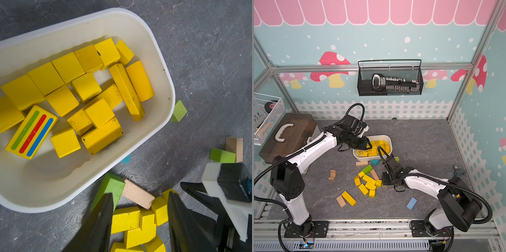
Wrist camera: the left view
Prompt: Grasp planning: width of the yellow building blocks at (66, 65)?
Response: approx. 30 millimetres

